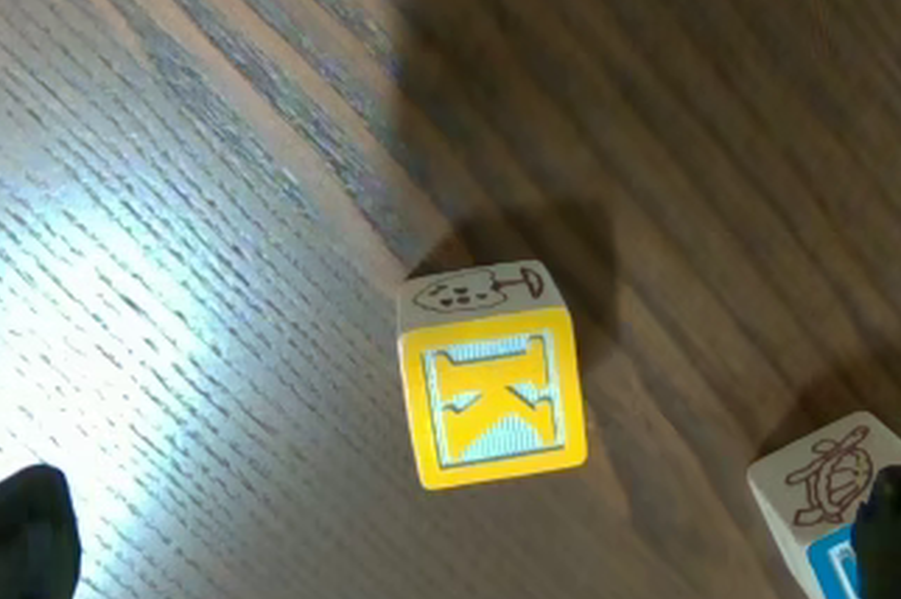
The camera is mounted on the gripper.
Direction check: does moving the white cube at (x=810, y=480) to the wooden cube at (x=488, y=348) mean going left or right in the image? -> left
The white cube at (x=810, y=480) won't move. To reach it, does the wooden cube at (x=488, y=348) go up or down in the image? -> down
Would the gripper's fingertips pass the wooden cube at (x=488, y=348) on a forward move of 0.09 m? Return a boolean. -> true
